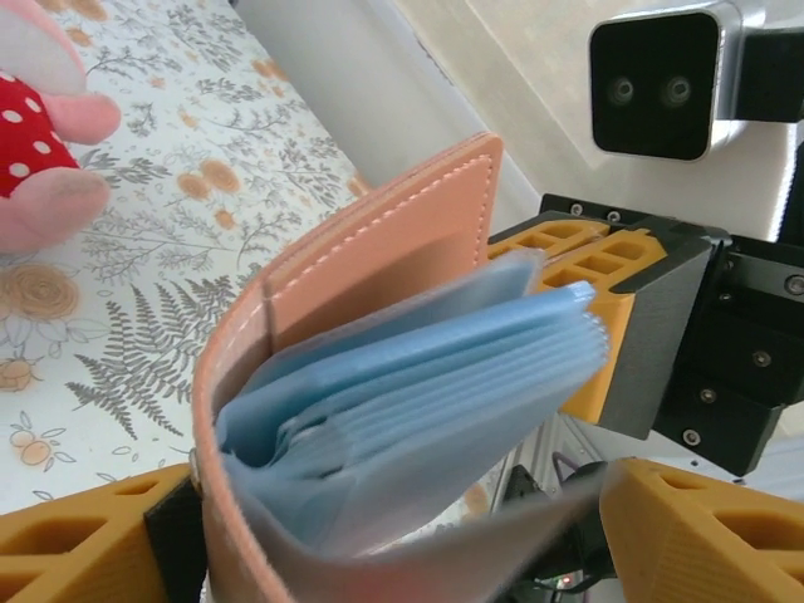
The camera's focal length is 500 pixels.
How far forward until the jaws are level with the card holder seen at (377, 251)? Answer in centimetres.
1.8

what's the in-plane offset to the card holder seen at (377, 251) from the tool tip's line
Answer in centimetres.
0.6 left, 4.0 up

